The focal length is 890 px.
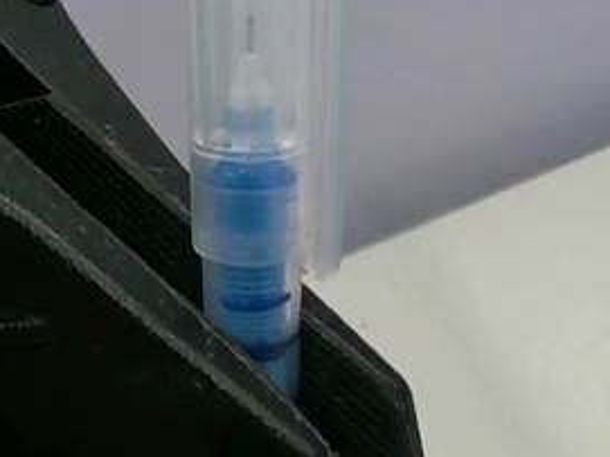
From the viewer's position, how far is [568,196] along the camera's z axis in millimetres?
743

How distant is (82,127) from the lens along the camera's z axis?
11.0cm

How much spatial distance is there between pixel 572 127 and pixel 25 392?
0.779 metres

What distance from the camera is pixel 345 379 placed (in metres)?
0.097

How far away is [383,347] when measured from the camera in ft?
2.187

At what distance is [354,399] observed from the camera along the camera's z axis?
0.097m

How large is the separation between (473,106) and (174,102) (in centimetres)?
25.7

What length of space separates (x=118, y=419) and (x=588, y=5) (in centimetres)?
73.3

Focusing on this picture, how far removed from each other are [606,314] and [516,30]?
9.63 inches

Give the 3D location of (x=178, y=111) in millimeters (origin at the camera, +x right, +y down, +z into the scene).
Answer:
(-96, -87, 679)

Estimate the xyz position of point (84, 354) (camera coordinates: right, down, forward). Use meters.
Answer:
(-0.022, 0.013, 0.087)

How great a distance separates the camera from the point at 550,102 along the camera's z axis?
31.15 inches

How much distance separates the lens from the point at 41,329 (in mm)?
88

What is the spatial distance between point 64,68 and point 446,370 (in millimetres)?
553

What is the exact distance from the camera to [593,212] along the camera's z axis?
0.722m

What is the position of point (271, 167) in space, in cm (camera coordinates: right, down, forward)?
(-0.3, -0.5, 7.9)

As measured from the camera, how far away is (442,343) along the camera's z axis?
65.7 cm
